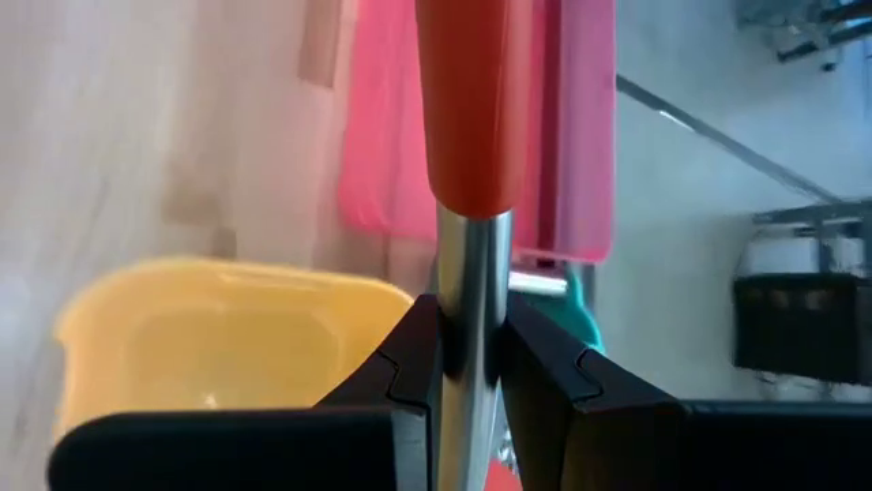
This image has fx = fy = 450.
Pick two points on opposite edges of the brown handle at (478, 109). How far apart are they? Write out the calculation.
Real size ≈ 1.7 cm
Edge pixels: (424, 109), (529, 109)
Apparent size = 529 − 424 = 105 px
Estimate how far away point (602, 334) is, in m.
1.714
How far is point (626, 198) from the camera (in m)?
1.875
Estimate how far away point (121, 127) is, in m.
0.219
